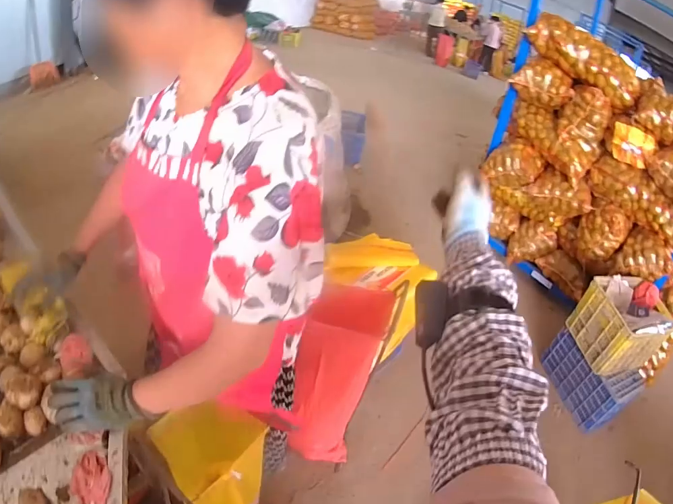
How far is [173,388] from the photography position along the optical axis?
56.4 cm

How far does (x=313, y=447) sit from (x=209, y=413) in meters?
0.67

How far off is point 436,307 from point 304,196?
7.57 inches

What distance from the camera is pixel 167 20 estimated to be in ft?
1.26

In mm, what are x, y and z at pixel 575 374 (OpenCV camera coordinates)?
(1380, 646, 1996)

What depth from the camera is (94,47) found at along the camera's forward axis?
399mm

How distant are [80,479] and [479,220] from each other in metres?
0.69

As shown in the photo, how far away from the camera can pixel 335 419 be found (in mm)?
1301

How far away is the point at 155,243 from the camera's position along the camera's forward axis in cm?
54.7

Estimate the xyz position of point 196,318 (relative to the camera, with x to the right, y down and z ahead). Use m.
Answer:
(-0.206, 0.098, 0.585)

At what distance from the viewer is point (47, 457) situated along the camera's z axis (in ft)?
1.74

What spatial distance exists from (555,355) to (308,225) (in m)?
2.17

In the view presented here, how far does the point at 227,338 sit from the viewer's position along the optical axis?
0.51m

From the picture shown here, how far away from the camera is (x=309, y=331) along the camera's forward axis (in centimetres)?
105.3

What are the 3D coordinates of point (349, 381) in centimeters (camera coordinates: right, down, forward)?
(4.5, 38.4, 119.4)

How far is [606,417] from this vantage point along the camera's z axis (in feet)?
5.67
